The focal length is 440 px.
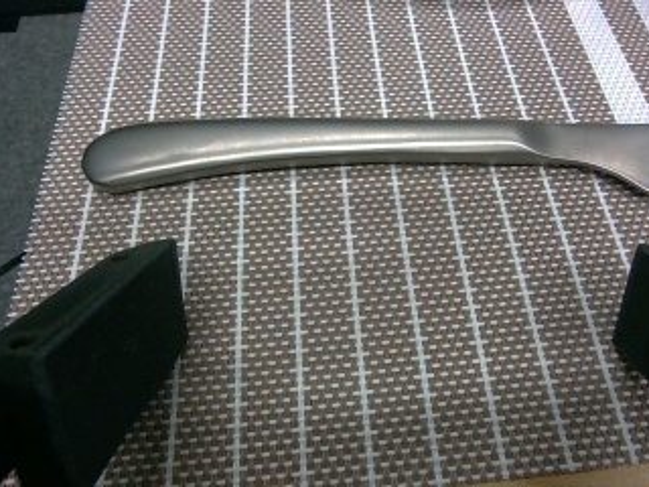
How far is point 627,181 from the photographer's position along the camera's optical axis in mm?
103

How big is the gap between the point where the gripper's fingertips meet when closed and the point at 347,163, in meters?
0.031

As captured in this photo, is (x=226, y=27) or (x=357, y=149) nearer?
(x=357, y=149)

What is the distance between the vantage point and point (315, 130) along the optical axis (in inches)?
4.41

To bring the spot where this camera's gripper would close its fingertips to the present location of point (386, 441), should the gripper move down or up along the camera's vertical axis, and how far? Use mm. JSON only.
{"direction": "down", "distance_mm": 32}

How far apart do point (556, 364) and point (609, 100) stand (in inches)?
3.08

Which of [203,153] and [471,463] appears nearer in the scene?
[471,463]

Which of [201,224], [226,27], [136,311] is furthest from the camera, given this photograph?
[226,27]

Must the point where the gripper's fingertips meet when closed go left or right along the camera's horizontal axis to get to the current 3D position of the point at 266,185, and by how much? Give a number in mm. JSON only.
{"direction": "left", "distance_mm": 33}

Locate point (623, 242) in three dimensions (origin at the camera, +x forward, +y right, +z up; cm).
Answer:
(9.9, 7.1, 0.0)

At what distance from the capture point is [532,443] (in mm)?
83

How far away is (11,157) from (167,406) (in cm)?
89.9

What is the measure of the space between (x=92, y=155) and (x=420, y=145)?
0.081 metres

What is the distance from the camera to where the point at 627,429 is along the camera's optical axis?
0.083 metres

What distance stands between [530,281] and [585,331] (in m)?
0.016

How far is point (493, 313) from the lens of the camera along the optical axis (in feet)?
0.311

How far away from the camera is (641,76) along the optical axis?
0.120 meters

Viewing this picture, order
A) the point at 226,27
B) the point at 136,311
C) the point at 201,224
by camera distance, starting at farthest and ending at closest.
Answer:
the point at 226,27, the point at 201,224, the point at 136,311

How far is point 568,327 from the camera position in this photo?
92mm

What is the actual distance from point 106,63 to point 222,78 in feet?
0.117

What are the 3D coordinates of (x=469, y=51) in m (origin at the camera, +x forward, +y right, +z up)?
(0.128, 0.044, 0.057)

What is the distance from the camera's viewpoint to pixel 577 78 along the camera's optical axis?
0.122 metres

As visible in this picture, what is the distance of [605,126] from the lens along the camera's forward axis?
10.8 centimetres

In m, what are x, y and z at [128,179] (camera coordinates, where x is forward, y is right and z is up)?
(0.111, -0.047, 0.016)

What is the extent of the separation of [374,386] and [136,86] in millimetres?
106

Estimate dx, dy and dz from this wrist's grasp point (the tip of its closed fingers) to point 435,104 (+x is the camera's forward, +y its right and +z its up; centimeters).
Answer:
(0.8, 1.2, 4.6)

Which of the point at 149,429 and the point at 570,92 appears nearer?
the point at 149,429
